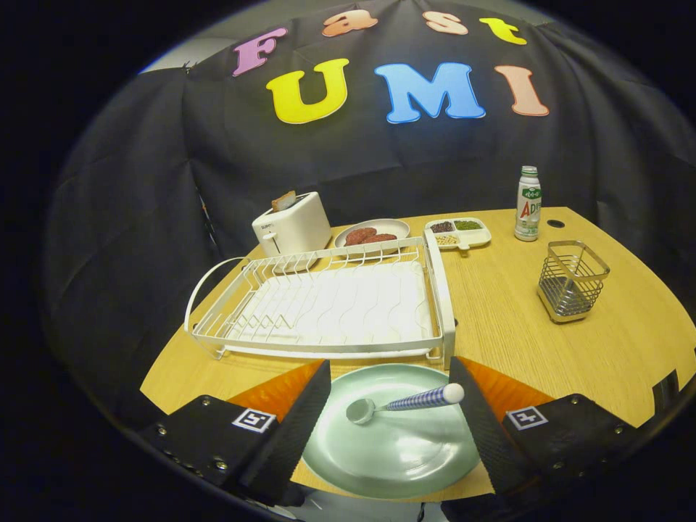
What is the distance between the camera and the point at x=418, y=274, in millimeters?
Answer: Roughly 414 mm.
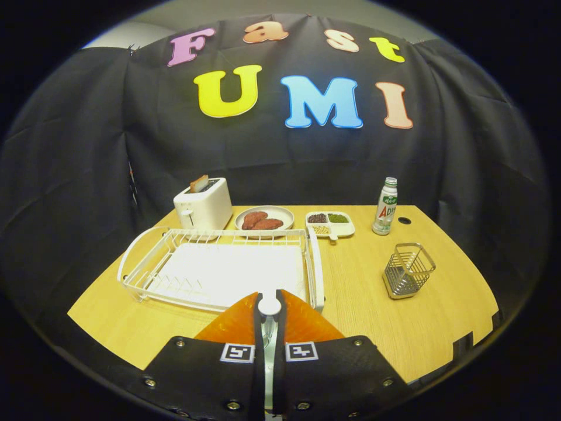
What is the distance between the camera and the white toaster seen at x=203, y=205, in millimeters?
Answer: Roughly 509 mm.
